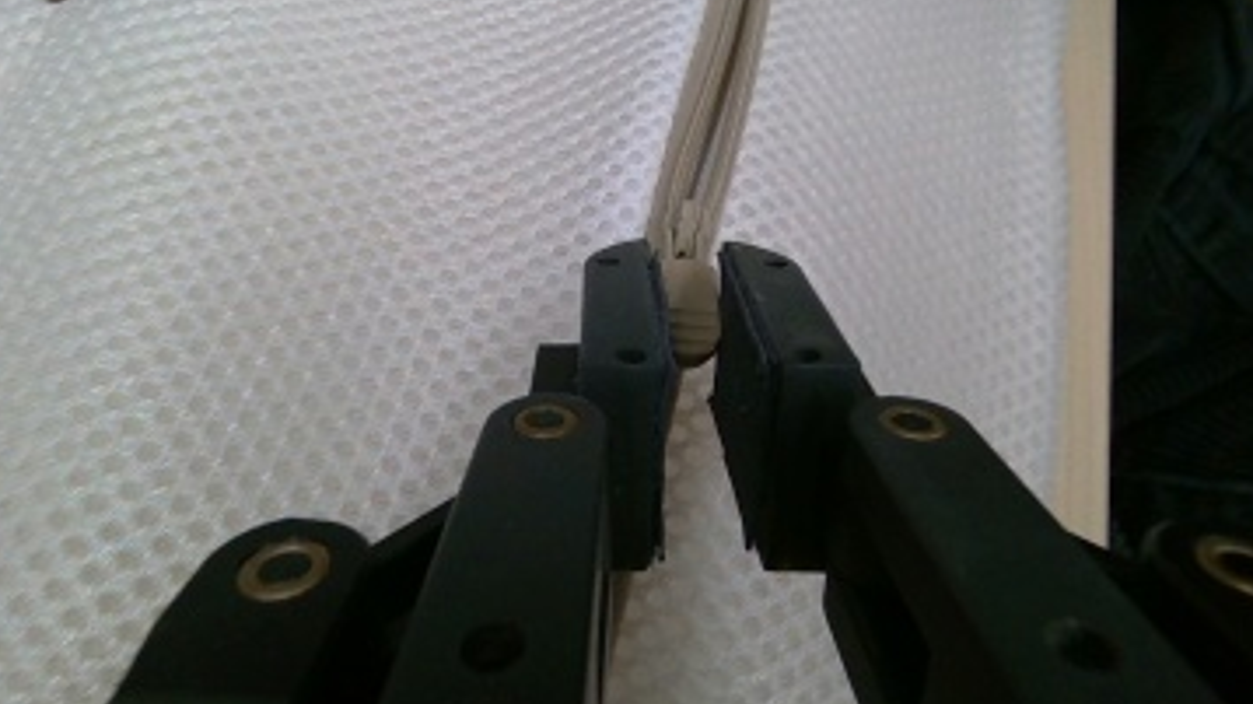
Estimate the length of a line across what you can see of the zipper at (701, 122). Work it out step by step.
Physical size ≈ 1.4 cm
Edges: (676, 118), (745, 129)
Apparent size = √((745 - 676)² + (129 - 118)²) = 70 px
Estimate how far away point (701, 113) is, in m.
0.14
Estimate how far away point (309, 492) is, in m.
0.12
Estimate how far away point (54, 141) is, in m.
0.12
